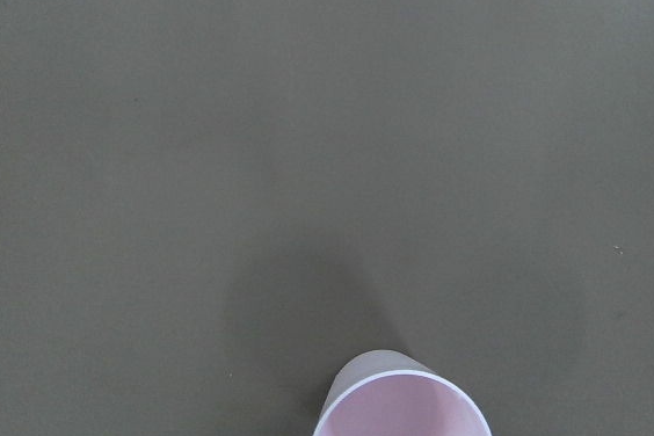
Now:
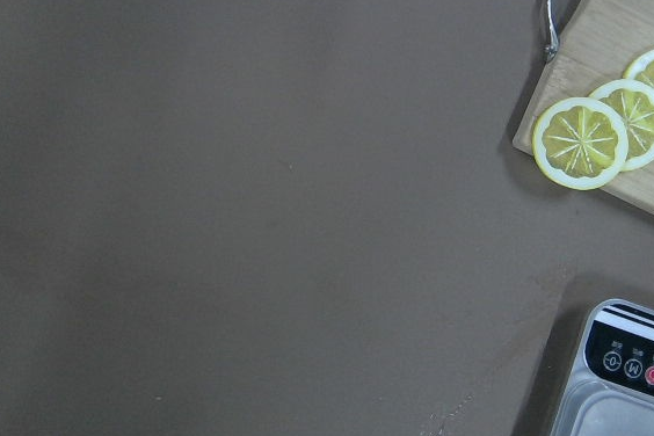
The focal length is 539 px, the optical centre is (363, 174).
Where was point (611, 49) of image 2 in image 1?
out of view
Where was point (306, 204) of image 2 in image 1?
[651, 285]
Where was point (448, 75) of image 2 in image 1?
out of view
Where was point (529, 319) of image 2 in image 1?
out of view
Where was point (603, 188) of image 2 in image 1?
out of view
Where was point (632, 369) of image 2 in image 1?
out of view
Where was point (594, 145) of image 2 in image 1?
out of view
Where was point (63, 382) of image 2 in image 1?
out of view
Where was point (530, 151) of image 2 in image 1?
out of view
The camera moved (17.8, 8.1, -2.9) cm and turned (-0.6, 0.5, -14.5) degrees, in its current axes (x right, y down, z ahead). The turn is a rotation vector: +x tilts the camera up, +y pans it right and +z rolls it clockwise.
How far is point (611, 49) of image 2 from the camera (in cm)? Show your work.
Match in image 1: out of view, so can't triangulate
Depth ≈ 34.8 cm
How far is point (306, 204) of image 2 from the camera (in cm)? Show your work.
Match in image 1: (651, 285)
Lens distortion: small
Without the rotation = (651, 285) rotated by (0.6, -0.5, 14.5) degrees = (608, 346)
Shift in x = 608 − 306 = 302 px
Pixels from centre = 608 − 363 = 245 px
Depth = (focal length × move right − pixels from centre × move ahead) ÷ shift = (539 × 17.8 − 245 × (-2.9)) ÷ 302 = (9594.2 − (-710.5)) ÷ 302 = 10304.7 ÷ 302 = 34.1 cm
